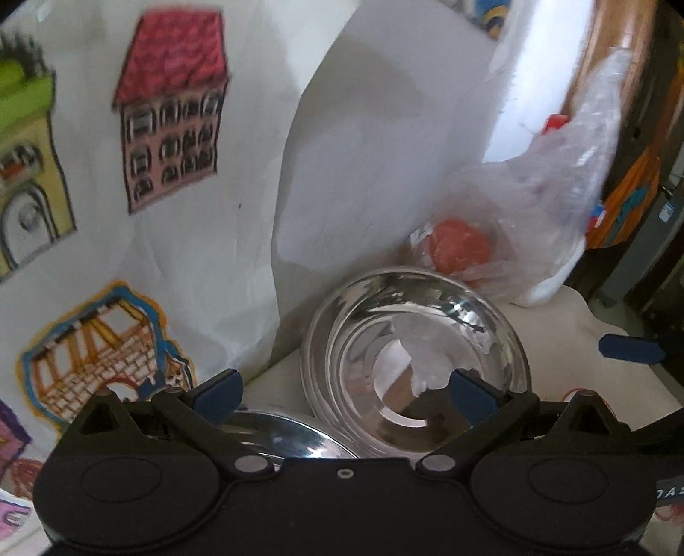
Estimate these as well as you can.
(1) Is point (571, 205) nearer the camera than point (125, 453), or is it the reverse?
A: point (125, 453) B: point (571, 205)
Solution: A
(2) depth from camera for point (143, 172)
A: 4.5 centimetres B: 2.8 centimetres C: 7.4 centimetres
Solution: C
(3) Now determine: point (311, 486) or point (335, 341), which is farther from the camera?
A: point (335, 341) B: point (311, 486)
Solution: A
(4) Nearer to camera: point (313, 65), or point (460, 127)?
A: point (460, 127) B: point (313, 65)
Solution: B
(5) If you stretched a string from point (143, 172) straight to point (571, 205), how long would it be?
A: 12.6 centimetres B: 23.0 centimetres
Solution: B
